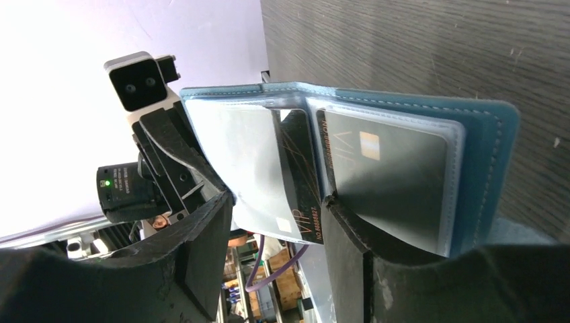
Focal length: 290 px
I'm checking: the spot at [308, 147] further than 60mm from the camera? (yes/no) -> yes
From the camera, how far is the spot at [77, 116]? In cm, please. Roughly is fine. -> 59cm
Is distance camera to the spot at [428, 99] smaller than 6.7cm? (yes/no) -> no
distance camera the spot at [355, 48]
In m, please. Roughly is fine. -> 0.21m
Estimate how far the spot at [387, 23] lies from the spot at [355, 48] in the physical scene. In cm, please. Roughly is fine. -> 4cm
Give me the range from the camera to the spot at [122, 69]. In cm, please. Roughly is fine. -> 24cm
